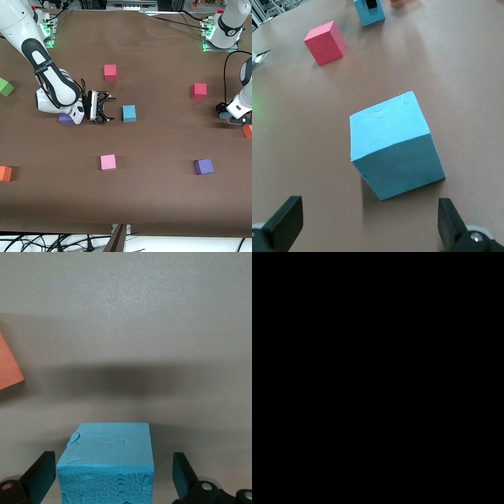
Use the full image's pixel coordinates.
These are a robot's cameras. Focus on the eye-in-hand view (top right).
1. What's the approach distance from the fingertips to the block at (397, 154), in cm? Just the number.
1.5
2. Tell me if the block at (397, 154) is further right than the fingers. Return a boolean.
true
